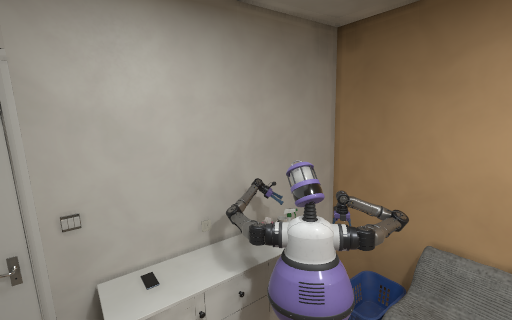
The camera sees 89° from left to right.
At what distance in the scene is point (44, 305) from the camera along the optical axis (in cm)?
136.6

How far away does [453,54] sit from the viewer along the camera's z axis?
1.763 metres

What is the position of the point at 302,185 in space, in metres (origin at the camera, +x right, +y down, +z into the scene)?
(0.219, 0.120, 1.227)

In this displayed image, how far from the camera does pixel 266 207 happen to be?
220.1 cm

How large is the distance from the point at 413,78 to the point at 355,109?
0.528 metres

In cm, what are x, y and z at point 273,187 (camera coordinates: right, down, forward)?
(14.9, 23.4, 221.9)

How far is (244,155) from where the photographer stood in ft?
6.556

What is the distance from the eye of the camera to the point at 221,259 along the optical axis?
5.593 ft

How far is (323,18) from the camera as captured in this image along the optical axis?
7.201 ft

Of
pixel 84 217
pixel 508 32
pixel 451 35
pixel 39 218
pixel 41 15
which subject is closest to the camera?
pixel 41 15

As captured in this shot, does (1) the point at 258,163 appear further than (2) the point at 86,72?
Yes

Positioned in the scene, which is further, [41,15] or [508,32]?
[508,32]

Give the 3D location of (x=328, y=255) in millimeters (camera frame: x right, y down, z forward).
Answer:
(339, 447, 1220)

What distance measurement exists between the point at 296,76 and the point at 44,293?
2189mm

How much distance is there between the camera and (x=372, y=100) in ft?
7.412

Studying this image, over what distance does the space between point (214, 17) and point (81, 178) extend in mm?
1269

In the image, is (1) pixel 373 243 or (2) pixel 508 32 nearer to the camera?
(1) pixel 373 243

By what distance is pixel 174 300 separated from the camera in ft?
4.402

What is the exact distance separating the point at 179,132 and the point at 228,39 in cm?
72.9

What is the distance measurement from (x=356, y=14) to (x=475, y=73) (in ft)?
3.191

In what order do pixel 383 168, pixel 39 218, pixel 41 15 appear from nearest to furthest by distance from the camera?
pixel 41 15 < pixel 39 218 < pixel 383 168

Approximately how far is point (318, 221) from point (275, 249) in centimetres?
67.0

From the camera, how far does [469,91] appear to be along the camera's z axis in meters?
1.720
